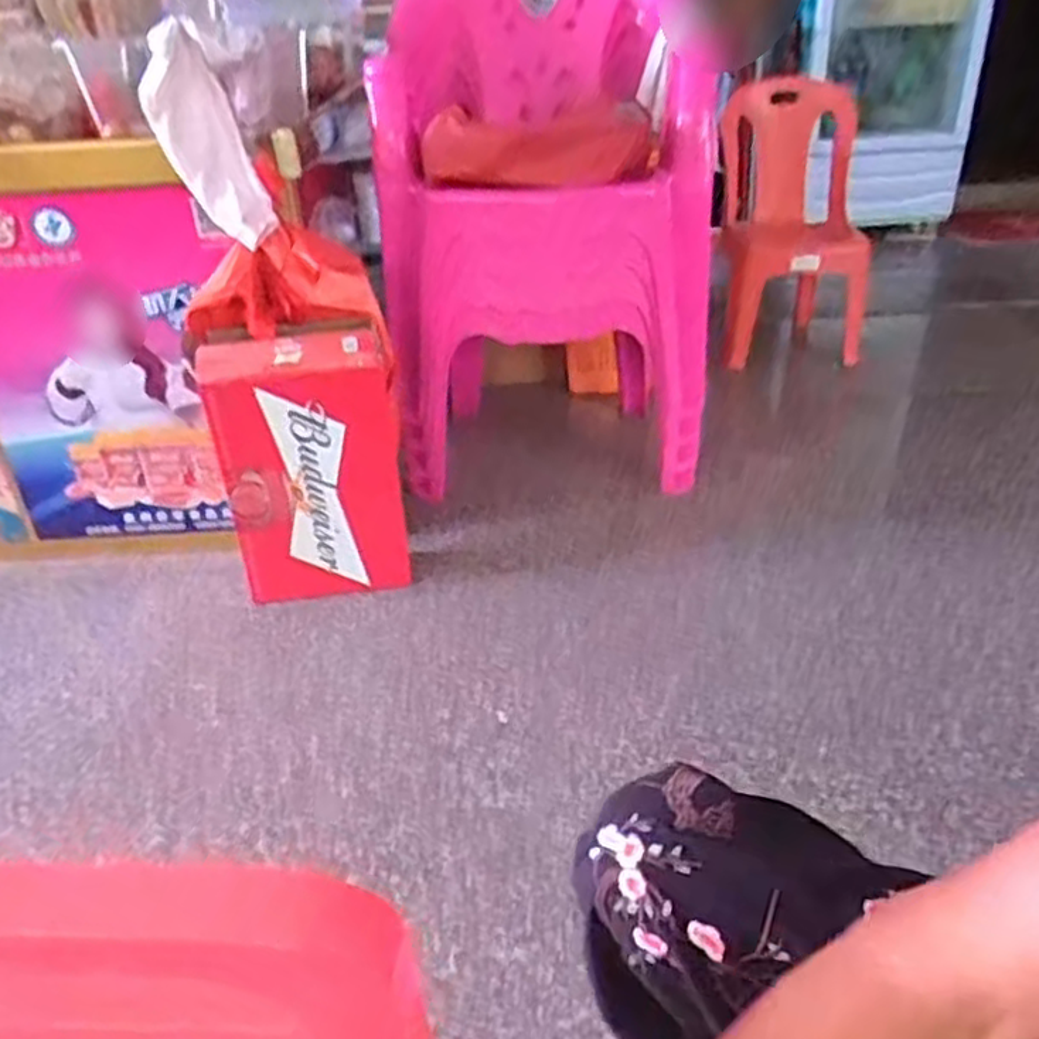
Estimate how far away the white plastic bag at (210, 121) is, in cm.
122.0
